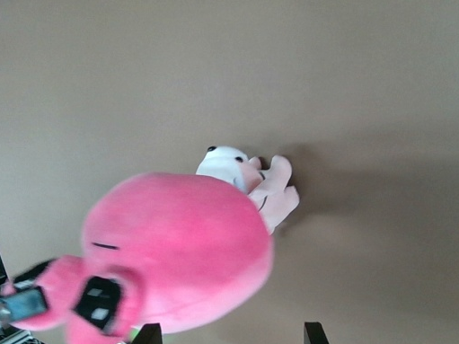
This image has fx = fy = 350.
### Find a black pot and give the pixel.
I can't tell, because I don't see any black pot.

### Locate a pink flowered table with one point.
I can't spot any pink flowered table.

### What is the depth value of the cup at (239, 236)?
I don't see the cup anywhere in the frame.

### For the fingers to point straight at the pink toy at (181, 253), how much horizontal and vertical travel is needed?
Left 4.8 centimeters, up 1.0 centimeters.

